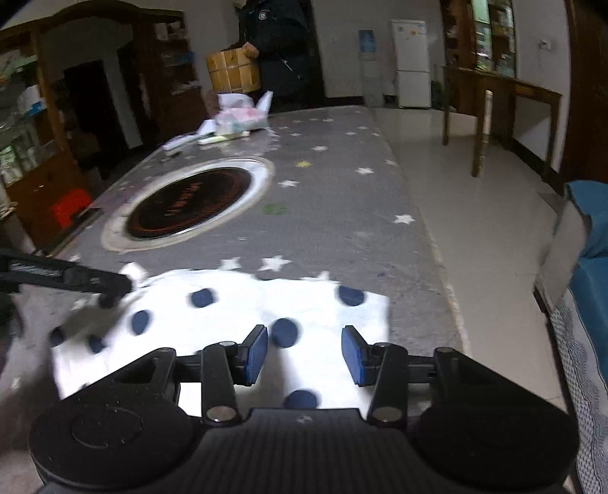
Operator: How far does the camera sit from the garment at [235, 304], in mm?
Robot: 182 millimeters
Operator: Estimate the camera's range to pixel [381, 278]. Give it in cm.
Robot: 23.0 centimeters
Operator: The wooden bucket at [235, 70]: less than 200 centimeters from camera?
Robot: yep
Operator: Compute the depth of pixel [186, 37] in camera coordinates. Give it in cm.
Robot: 289.2 centimeters
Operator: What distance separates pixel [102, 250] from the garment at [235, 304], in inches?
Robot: 12.4 inches
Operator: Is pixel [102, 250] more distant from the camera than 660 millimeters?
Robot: nope
